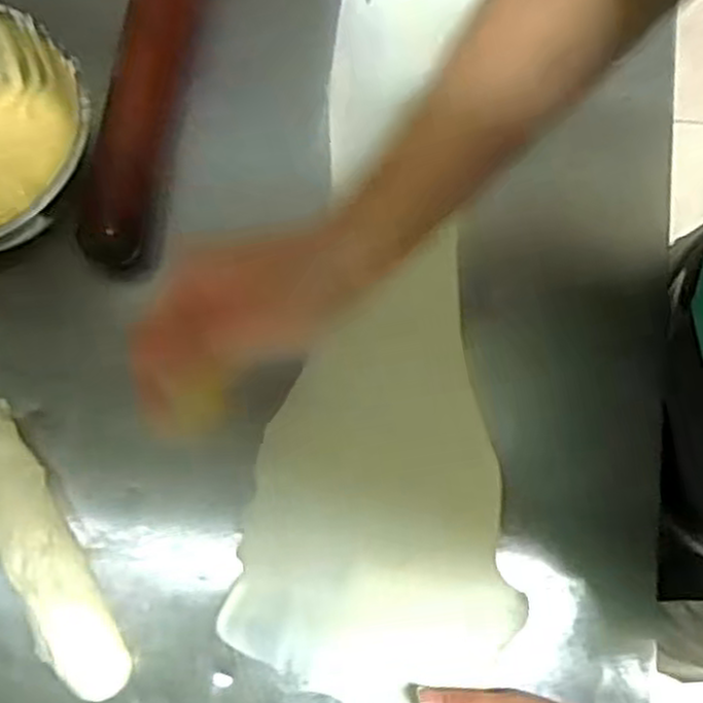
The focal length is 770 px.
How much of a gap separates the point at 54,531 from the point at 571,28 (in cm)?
39.4

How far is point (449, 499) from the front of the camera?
19.33 inches

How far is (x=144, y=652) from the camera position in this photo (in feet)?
1.533

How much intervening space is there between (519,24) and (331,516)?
29.6 centimetres

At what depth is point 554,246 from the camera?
57.4 cm

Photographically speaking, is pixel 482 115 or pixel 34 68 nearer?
pixel 482 115

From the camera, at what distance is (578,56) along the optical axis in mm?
356

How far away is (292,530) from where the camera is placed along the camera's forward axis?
0.479 m

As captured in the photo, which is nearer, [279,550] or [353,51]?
[279,550]

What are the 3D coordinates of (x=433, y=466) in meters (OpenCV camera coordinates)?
(0.054, 0.076, 0.497)

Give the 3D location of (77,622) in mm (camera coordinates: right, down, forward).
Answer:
(-161, 161, 452)

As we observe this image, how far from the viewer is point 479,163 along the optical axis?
1.198 feet

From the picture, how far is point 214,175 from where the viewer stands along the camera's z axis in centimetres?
55.5

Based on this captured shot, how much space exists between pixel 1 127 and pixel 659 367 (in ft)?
1.564

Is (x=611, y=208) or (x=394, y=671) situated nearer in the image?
(x=394, y=671)

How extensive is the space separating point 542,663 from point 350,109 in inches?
15.13

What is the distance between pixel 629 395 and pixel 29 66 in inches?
17.94

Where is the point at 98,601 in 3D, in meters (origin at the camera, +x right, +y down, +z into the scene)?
(-0.152, 0.151, 0.461)

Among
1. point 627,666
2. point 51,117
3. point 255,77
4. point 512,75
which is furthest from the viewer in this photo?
point 255,77

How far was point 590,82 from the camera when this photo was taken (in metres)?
0.369

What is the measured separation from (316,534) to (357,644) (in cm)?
7.2

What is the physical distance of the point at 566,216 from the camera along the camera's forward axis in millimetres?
564

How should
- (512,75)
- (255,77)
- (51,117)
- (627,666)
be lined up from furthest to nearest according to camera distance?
(255,77), (51,117), (627,666), (512,75)
